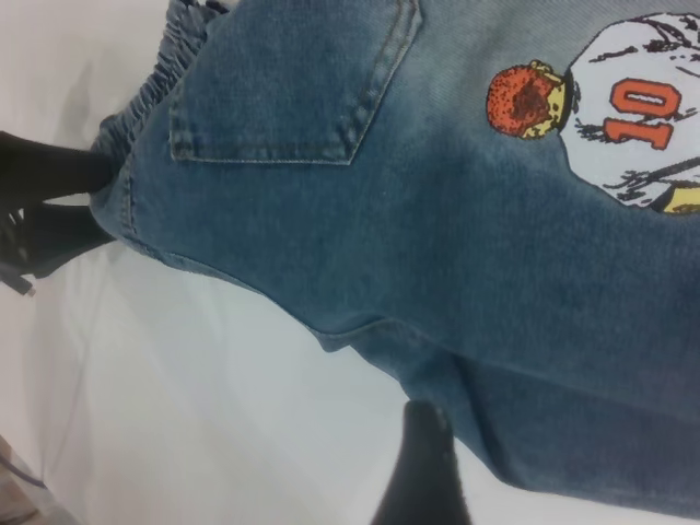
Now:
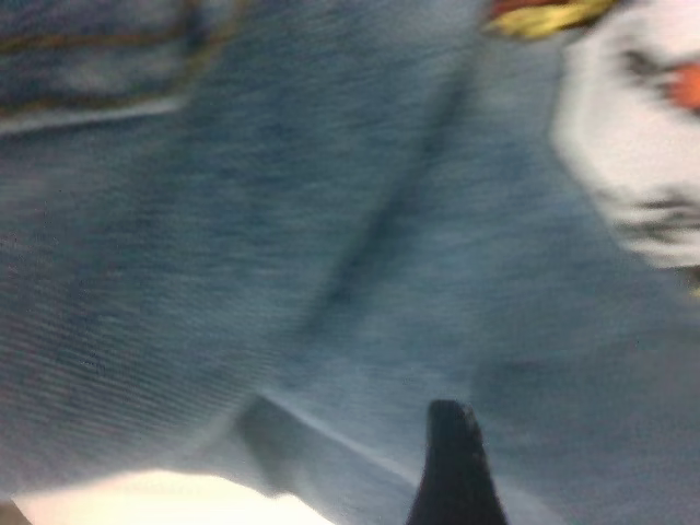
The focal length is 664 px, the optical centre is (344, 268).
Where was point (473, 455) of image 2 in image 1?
on the gripper
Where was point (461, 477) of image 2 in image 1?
on the gripper
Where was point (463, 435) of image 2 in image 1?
on the gripper
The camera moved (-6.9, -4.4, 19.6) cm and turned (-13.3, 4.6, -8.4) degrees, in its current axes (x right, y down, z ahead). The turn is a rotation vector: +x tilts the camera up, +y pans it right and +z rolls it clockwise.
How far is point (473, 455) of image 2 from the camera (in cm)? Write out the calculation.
In image 1: it moves with the camera, so can't triangulate
Estimated depth ≈ 10.3 cm
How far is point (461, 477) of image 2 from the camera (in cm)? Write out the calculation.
In image 1: it moves with the camera, so can't triangulate
Estimated depth ≈ 9.6 cm
